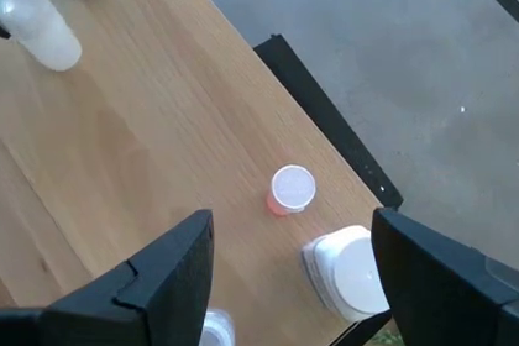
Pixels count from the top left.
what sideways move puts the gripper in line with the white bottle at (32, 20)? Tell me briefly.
0.158 m left, more or less.
